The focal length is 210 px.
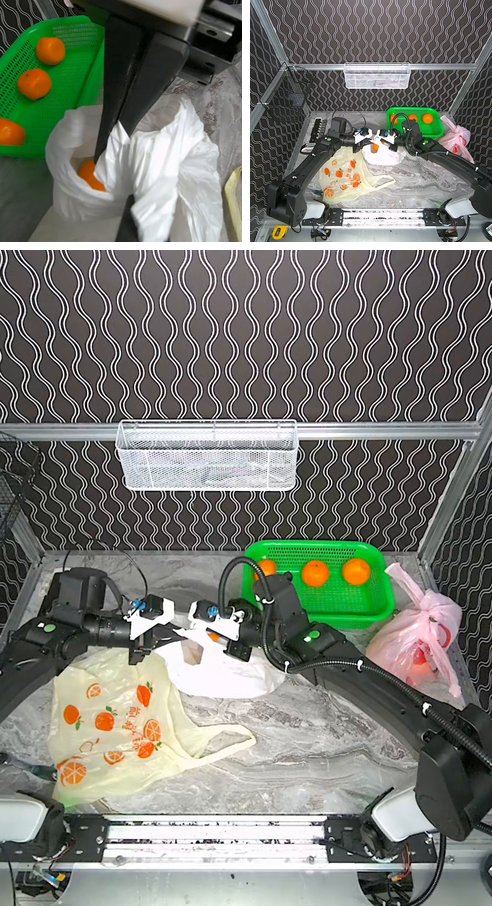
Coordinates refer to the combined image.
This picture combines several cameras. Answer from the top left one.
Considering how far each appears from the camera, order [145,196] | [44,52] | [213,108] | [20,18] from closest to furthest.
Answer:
[145,196] < [213,108] < [44,52] < [20,18]

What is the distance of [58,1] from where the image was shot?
2.511ft

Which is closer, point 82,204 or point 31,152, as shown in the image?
point 82,204

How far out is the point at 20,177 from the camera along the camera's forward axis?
0.446 m

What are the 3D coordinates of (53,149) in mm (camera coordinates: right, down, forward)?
(-46, 17, 157)

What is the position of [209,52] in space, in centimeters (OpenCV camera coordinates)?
(5.5, -4.0, 11.8)

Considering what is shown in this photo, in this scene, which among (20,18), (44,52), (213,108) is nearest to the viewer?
(213,108)

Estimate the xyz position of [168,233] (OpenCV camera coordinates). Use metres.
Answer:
(0.017, 0.036, 0.077)

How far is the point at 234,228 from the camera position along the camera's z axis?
0.295 metres

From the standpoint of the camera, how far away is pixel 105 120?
0.391ft

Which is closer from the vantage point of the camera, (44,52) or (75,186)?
(75,186)

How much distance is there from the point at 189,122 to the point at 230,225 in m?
0.245

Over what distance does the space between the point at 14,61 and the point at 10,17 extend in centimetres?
21.8

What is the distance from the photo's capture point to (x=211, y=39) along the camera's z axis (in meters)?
0.117

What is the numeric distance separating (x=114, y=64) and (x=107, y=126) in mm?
32

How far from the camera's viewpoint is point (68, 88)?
0.542 metres

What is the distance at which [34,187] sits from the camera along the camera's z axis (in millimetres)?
425

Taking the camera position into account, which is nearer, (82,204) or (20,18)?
(82,204)

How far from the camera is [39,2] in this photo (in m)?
0.758

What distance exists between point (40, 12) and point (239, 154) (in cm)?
79.2

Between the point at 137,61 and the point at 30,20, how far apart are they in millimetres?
762

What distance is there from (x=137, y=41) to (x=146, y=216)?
74 mm

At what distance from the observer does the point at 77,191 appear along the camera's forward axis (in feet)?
0.434
